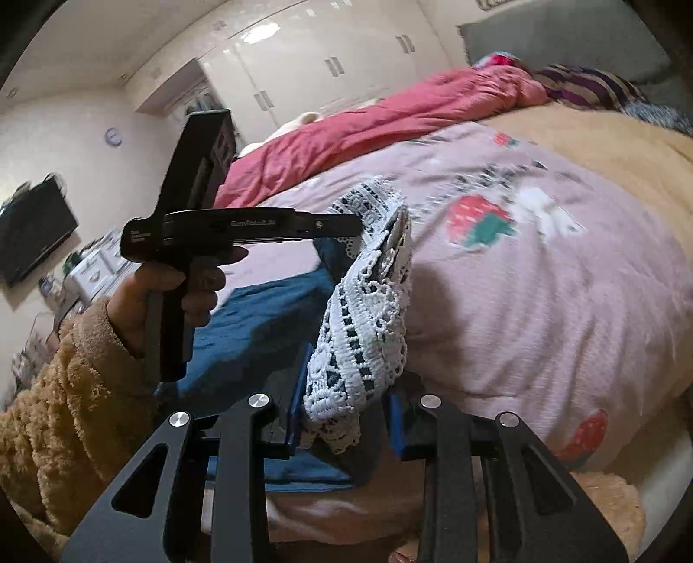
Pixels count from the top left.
1. depth of the surface at 221,388
[A] 7.0 cm
[B] 38.1 cm
[C] 12.3 cm
[D] 21.6 cm
[D] 21.6 cm
2. Is the surface at 547,294 less than 9 cm from the camera?
[A] No
[B] Yes
[A] No
3. If you measured straight from the surface at 395,119 to the surface at 493,310 with a ruler, what would you get?
[A] 82.5 cm
[B] 739.9 cm
[C] 171.5 cm
[D] 356.2 cm
[A] 82.5 cm
